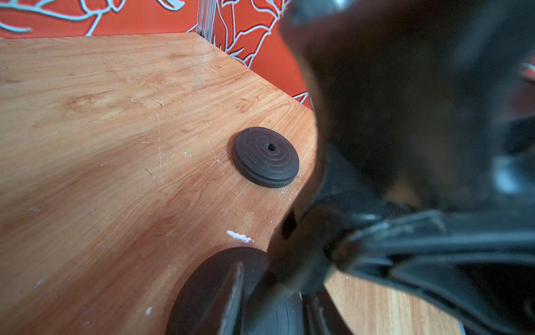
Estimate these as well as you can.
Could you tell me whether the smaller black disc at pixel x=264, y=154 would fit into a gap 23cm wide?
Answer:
Yes.
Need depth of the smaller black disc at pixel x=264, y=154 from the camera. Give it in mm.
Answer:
277mm.
